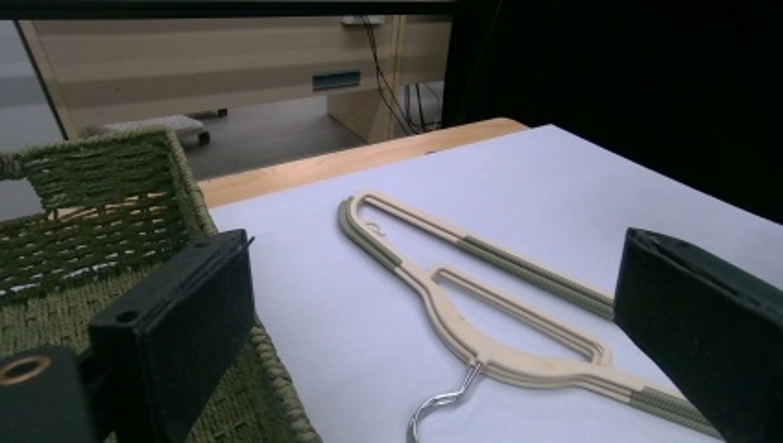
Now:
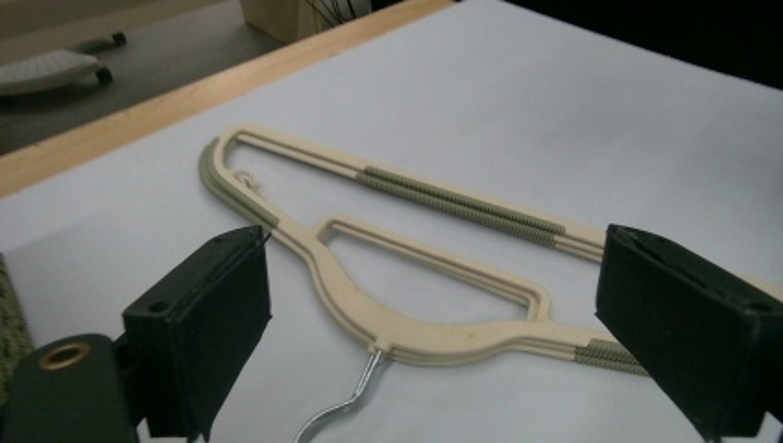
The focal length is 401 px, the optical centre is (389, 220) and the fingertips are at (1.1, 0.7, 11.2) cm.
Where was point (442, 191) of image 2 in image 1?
[524, 261]
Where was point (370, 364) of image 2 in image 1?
[471, 372]
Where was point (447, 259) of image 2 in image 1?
[528, 310]
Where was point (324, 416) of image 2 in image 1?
[437, 400]
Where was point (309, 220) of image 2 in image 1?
[423, 265]
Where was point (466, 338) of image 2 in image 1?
[546, 366]
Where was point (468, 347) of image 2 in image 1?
[548, 373]
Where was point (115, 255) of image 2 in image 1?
[276, 265]
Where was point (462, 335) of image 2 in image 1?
[543, 363]
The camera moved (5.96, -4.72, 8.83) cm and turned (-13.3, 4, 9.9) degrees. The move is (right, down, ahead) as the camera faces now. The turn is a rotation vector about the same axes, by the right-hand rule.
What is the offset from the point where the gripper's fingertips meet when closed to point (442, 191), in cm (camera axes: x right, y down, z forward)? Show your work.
Match in image 1: (524, 261)
Lens distortion: small
Without the rotation = (524, 261) rotated by (13.3, -4, -9.9) degrees = (492, 147)
Parallax in x = 492 − 442 = 50 px
Pixels from centre = 492 − 389 = 103 px
Depth = (focal length × move right − pixels from centre × move ahead) / parallax = (401 × 5.96 − 103 × 8.83) / 50 = (2389.96 − 909.49) / 50 = 1480.47 / 50 = 29.6 cm
Right of the camera = (x − centre x) × depth / focal length = (442 − 389) × 29.6 / 401 = 3.9 cm
Down from the camera = (y − centre y) × depth / focal length = (191 − 220) × 29.6 / 401 = -2.1 cm
Offset = (right, down, depth) − fingertips = (3.9, -2.1, 29.6) − (1.1, 0.7, 11.2) = (2.8, -2.8, 18.4) cm
Would the fingertips close on that exact spot? no
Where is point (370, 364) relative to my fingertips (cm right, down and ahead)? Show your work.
Match in image 1: (471, 372)
Lens distortion: small
Without the rotation = (471, 372) rotated by (13.3, -4, -9.9) degrees = (454, 259)
Parallax in y = 259 − 364 = -105 px
Pixels from centre = 259 − 220 = 39 px
Depth = (focal length × move down − pixels from centre × move ahead) / parallax = (401 × (-4.72) − 39 × 8.83) / (-105) = (-1892.72 − 344.37) / (-105) = -2237.09 / (-105) = 21.3 cm
Right of the camera = (x − centre x) × depth / focal length = (370 − 389) × 21.3 / 401 = -1.0 cm
Down from the camera = (y − centre y) × depth / focal length = (364 − 220) × 21.3 / 401 = 7.6 cm
Offset = (right, down, depth) − fingertips = (-1.0, 7.6, 21.3) − (1.1, 0.7, 11.2) = (-2.1, 6.9, 10.1) cm
Would the fingertips close on that exact spot? no
